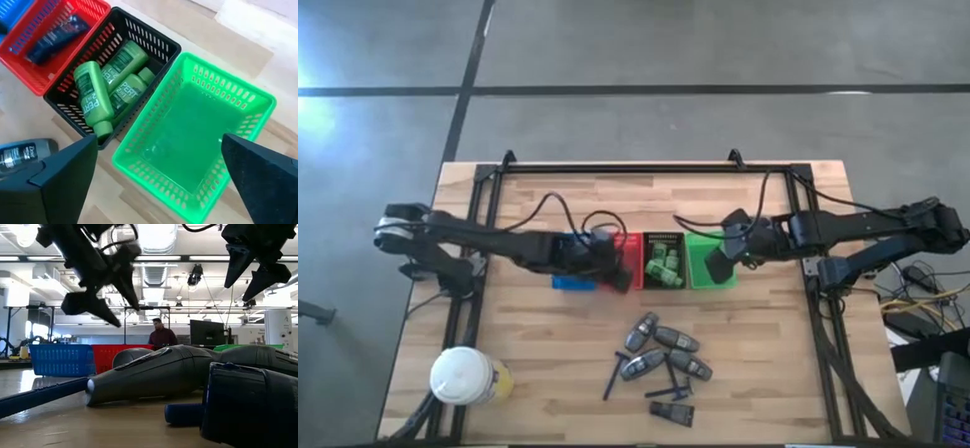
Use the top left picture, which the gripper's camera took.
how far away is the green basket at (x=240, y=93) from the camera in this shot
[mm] approximately 229 millimeters
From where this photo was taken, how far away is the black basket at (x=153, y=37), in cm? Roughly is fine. approximately 26 centimeters
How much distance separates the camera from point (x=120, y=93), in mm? approximately 265 millimeters
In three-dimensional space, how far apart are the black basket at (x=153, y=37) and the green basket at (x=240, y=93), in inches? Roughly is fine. approximately 5 inches
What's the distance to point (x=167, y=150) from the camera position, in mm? approximately 268 millimeters
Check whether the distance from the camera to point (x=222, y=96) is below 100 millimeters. nope
